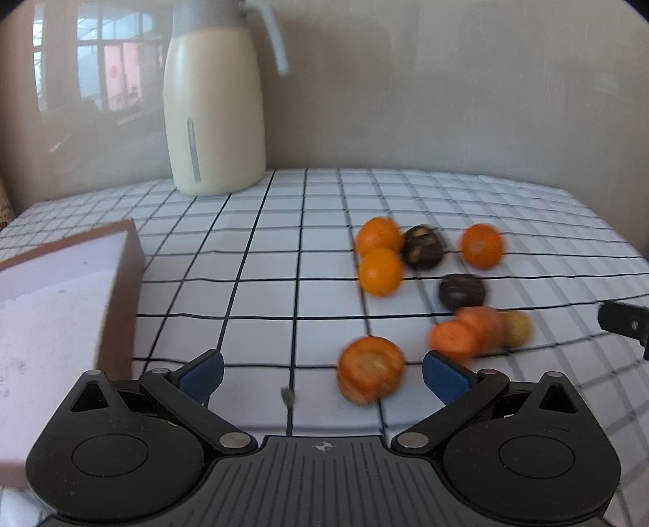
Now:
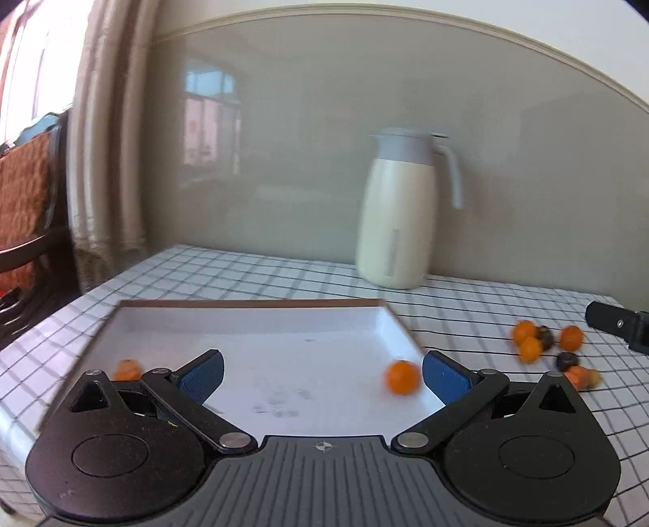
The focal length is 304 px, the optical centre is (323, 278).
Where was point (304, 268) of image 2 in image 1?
[123, 195]
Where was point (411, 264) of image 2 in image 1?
[224, 159]
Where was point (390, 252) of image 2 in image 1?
[191, 150]
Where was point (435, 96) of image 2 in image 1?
out of view
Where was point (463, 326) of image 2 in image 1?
[283, 235]
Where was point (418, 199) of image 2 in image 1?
[218, 73]
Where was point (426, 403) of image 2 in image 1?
hidden
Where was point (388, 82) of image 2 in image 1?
out of view
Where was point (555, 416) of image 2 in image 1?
on the gripper
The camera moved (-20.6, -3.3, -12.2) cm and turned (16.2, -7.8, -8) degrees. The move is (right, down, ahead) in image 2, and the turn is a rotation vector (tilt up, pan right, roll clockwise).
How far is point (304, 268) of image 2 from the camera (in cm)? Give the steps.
Match in image 1: (123, 195)
Lens distortion: too large to triangulate
Depth by eye ≈ 58.0 cm
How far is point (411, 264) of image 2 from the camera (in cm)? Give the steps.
Match in image 1: (224, 159)
Lens distortion: too large to triangulate
Depth by eye ≈ 49.9 cm
